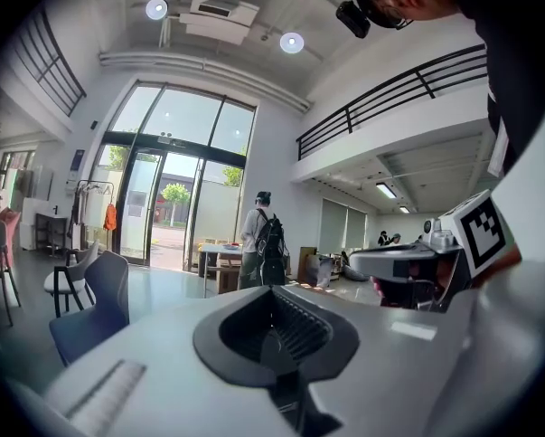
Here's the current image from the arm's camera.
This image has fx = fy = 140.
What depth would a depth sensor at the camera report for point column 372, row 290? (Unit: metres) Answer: 2.9m
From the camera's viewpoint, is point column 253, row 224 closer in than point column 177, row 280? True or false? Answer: true
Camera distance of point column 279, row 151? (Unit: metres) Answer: 3.2m
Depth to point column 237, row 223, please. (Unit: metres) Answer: 2.9m
